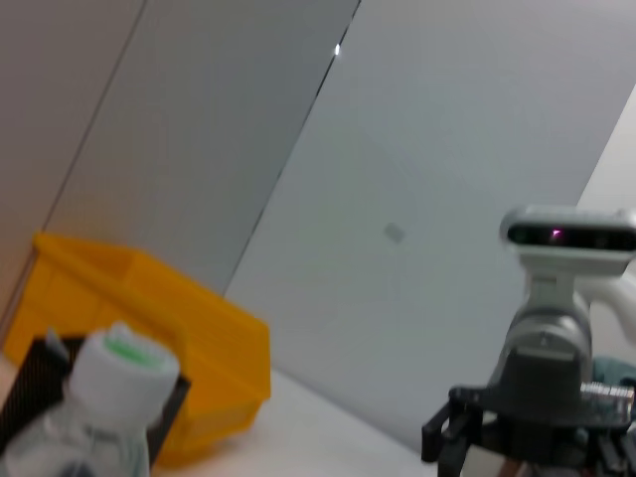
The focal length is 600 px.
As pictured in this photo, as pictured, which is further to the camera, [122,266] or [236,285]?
[236,285]

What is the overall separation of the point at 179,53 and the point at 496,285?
492mm

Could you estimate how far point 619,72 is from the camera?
77.4 centimetres

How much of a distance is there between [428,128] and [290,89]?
0.651 feet

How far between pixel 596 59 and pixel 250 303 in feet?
1.889

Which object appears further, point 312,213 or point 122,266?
point 312,213

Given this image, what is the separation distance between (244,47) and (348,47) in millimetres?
239

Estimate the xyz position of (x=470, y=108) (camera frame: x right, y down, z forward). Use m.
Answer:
(0.216, -0.181, 0.828)

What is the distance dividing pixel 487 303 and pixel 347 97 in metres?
0.351

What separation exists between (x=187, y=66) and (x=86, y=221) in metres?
0.185

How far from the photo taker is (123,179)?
1.989 ft

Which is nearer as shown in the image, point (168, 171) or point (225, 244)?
point (168, 171)

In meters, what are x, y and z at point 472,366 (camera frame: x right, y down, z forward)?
(0.214, 0.166, 0.808)

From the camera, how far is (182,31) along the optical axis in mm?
592

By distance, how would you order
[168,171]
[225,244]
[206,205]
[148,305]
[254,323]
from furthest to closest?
[225,244] → [206,205] → [168,171] → [254,323] → [148,305]

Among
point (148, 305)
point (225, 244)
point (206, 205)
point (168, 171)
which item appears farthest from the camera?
point (225, 244)

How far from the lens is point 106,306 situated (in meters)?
0.503

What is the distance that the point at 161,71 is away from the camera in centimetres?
58.9

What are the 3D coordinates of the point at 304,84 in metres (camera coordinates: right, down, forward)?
(-0.009, -0.220, 0.852)

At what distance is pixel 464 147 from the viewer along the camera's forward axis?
0.827 meters

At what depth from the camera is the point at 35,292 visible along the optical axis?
53.8 centimetres

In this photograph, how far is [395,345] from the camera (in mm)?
841

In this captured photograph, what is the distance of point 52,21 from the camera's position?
0.461 metres
